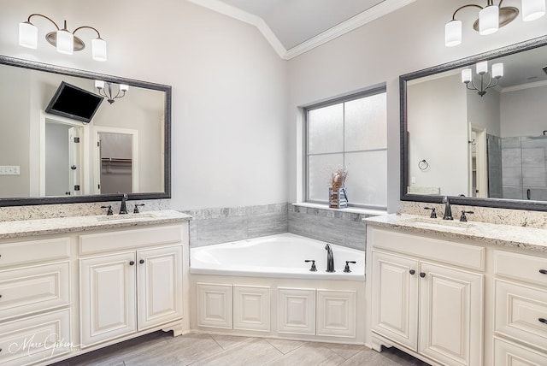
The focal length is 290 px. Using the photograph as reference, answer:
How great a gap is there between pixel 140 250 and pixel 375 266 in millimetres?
1668

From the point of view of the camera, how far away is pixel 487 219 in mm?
2002

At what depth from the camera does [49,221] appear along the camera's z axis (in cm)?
207

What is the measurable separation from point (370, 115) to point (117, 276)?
2.61 meters

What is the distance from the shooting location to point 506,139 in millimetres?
1952

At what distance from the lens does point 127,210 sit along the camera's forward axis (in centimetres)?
251

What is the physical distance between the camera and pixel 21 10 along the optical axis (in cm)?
211

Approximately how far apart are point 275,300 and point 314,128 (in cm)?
208

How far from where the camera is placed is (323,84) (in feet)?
10.3

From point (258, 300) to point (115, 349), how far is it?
1.05 metres

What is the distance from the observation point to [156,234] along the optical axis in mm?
2139

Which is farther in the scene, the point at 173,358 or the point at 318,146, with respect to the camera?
the point at 318,146

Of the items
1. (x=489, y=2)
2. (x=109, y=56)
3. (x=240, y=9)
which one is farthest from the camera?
(x=240, y=9)

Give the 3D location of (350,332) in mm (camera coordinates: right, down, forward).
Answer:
(564, 1088, 2119)

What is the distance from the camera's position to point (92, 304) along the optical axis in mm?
1904

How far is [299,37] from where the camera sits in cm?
319

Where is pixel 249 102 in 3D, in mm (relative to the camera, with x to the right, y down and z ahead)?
(-263, -903, 3248)

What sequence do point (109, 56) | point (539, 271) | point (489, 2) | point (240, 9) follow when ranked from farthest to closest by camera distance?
point (240, 9)
point (109, 56)
point (489, 2)
point (539, 271)

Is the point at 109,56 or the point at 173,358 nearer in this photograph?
the point at 173,358

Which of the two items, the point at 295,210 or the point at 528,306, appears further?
the point at 295,210

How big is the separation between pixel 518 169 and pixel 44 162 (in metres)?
3.32

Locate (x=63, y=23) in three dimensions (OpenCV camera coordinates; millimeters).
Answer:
(-1625, -1235, 2250)

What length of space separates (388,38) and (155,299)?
2.86 meters
